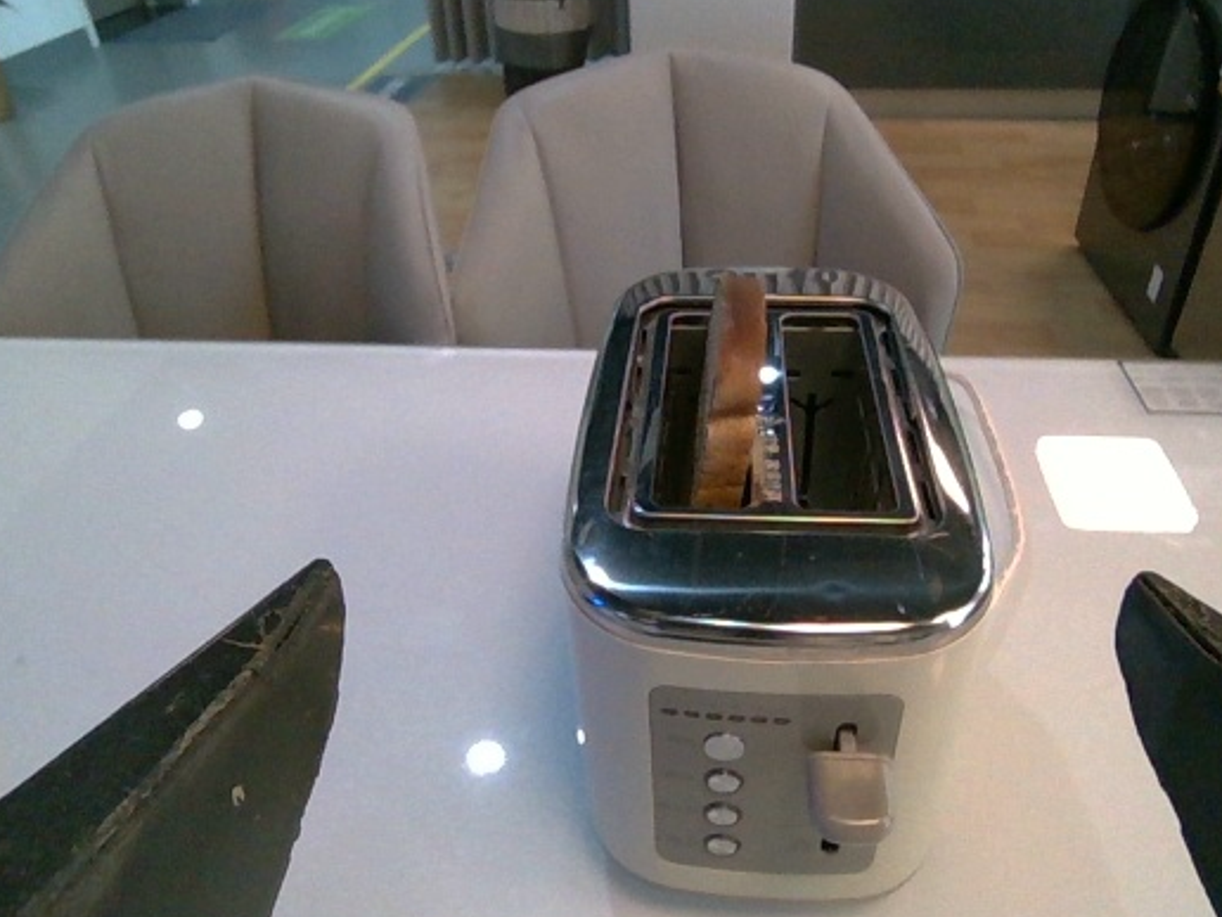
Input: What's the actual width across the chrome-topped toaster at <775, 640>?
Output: 14.3 cm.
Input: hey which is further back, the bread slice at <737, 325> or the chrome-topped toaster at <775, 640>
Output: The bread slice.
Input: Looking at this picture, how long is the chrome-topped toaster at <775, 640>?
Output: 28.7 cm.
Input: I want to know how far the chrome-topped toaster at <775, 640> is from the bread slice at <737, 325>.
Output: 13.3 cm.
